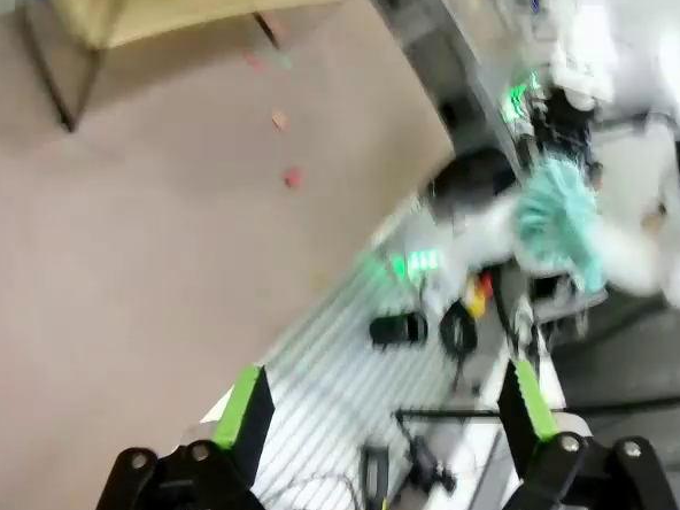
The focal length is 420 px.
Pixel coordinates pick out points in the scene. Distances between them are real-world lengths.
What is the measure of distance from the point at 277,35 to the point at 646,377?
336.7 cm

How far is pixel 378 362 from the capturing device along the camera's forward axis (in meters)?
0.885

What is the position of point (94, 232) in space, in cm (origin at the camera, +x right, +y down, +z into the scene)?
(-28.2, -2.6, 42.2)

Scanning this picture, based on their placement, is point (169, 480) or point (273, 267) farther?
point (273, 267)

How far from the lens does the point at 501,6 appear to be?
2.026 meters

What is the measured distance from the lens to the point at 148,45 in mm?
503

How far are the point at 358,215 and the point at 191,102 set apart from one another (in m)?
0.343

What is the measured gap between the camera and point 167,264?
478 mm

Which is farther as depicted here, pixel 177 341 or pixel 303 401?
pixel 303 401

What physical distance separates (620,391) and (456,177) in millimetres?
2139

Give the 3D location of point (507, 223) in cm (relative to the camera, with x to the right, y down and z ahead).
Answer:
(36.1, -6.9, 85.1)

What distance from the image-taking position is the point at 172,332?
46.4 centimetres

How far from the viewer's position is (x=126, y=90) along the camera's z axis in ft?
1.556

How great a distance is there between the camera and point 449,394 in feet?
3.380

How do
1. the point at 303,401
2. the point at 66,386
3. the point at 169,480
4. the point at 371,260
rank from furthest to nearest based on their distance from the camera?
the point at 371,260
the point at 303,401
the point at 66,386
the point at 169,480

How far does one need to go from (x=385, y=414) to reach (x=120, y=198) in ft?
2.269

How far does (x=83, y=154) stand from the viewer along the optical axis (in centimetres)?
42.4

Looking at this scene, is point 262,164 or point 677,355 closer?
point 262,164

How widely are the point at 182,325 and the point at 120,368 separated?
0.094 meters

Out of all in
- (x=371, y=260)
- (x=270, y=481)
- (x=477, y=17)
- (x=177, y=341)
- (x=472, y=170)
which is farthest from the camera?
(x=472, y=170)

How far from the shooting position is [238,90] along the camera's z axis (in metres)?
0.600

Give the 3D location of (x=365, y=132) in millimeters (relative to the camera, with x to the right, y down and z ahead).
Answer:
(50, -239, 790)

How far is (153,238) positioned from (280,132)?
278mm
